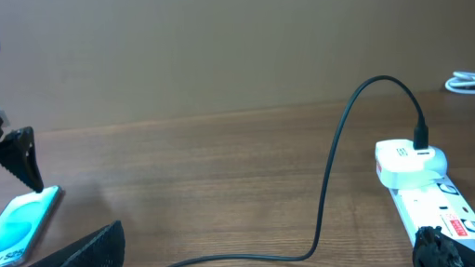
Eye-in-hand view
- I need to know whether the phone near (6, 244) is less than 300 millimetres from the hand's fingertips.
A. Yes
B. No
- B. No
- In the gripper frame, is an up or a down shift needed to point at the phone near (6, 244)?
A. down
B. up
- A. down
